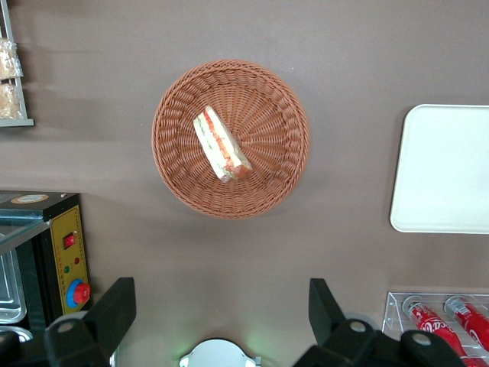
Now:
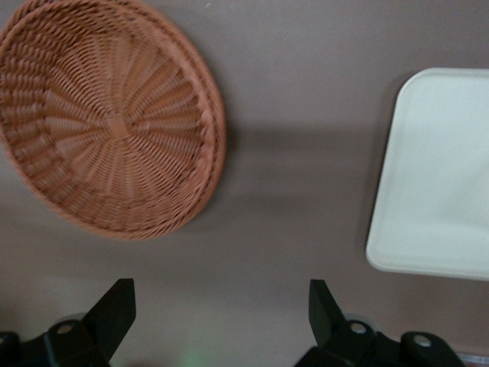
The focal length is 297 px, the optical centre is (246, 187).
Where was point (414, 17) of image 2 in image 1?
[411, 76]
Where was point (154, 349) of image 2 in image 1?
[232, 316]
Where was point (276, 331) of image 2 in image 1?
hidden
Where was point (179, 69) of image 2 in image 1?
[275, 105]
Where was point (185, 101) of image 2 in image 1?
[276, 124]
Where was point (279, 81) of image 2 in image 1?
[334, 112]
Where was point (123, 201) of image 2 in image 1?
[225, 194]
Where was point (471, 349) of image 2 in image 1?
[461, 289]
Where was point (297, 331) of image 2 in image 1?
[343, 288]
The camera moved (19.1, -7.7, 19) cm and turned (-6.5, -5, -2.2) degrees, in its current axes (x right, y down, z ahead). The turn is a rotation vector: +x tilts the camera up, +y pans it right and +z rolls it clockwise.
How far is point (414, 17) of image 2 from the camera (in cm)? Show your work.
In image 1: (411, 76)
Lens distortion: small
Without the rotation = (411, 76) rotated by (6.5, 5, 2.2) degrees = (462, 36)
Shift in x = 462 - 414 = 48 px
Pixels from centre = 462 - 246 = 216 px
Depth = (focal length · move right - pixels from centre · move ahead) / shift = (297 · 19.1 - 216 · 19) / 48 = (5672.7 - 4104) / 48 = 1568.7 / 48 = 32.7 cm
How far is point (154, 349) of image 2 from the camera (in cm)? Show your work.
In image 1: (232, 316)
Lens distortion: small
Without the rotation = (232, 316) rotated by (6.5, 5, 2.2) degrees = (254, 277)
Shift in x = 254 - 154 = 100 px
Pixels from centre = 254 - 246 = 8 px
Depth = (focal length · move right - pixels from centre · move ahead) / shift = (297 · 19.1 - 8 · 19) / 100 = (5672.7 - 152) / 100 = 5520.7 / 100 = 55.2 cm
